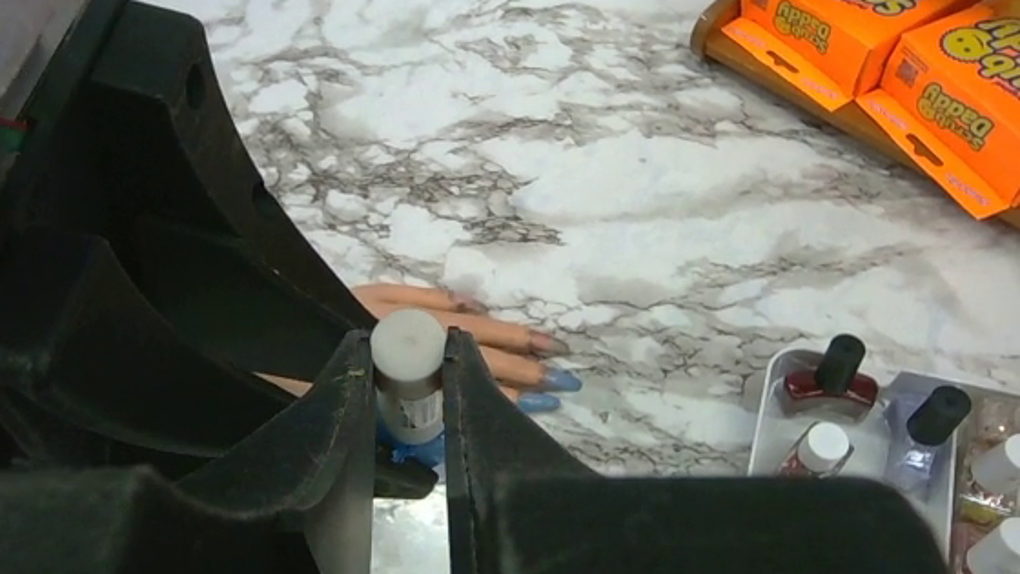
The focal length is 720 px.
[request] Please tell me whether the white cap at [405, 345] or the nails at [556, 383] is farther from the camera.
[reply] The nails.
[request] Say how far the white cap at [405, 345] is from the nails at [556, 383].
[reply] 0.28 m.
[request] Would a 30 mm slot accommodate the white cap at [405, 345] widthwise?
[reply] Yes.
